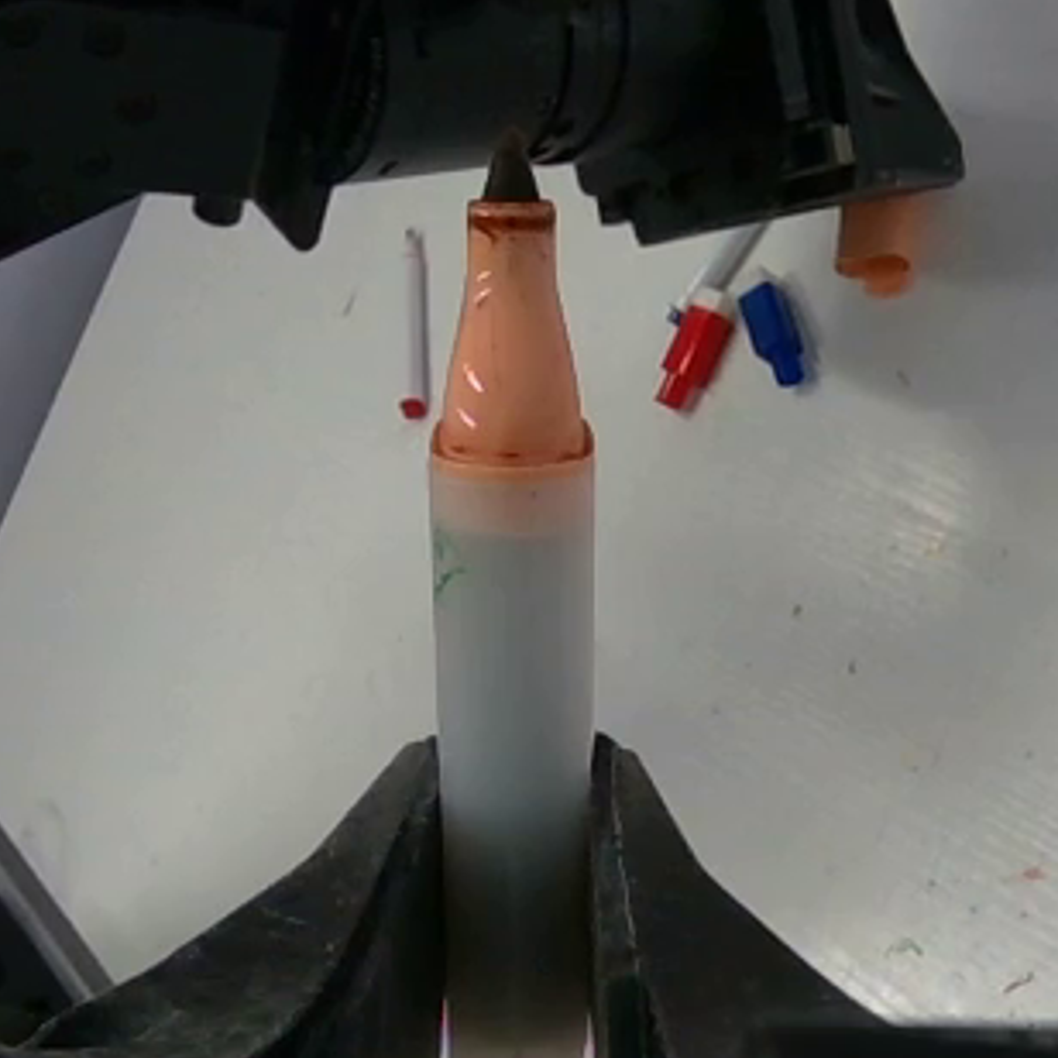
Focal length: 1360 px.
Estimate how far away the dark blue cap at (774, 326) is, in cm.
44.5
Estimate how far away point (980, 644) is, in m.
0.366
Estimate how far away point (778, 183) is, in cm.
33.1
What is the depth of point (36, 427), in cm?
79.7
